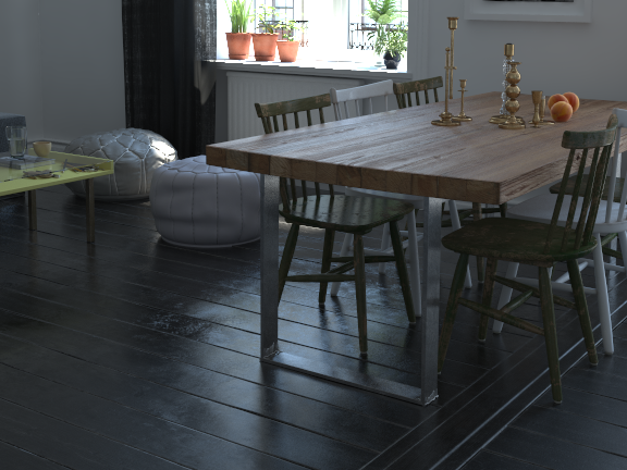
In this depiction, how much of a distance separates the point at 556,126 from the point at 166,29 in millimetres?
3269

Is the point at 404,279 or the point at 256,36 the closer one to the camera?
the point at 404,279

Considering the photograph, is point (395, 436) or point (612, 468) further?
point (395, 436)

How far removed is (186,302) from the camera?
3.81 meters

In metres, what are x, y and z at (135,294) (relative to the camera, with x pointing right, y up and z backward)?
(-0.71, -0.23, -3.92)

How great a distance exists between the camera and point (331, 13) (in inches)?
240

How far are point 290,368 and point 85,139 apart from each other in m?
2.92

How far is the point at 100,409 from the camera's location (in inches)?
113

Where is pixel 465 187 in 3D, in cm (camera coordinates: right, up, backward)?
(41, 13, -256)

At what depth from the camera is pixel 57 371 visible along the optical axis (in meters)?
3.14

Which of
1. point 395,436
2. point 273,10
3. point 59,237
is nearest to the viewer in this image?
point 395,436

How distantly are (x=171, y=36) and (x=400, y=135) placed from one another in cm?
316

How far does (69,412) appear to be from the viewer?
2.85 m

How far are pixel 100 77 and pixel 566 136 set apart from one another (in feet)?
15.4

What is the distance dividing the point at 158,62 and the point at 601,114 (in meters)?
3.22

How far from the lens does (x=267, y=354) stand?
3233mm

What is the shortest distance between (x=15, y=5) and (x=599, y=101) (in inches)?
170

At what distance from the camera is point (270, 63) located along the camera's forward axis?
590cm

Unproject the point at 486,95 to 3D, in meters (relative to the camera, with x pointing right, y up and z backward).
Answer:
(0.85, 0.68, -4.64)

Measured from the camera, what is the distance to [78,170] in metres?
4.58

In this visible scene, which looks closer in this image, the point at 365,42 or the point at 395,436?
the point at 395,436

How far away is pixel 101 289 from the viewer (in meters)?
3.97

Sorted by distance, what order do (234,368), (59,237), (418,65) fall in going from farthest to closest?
(418,65) > (59,237) > (234,368)
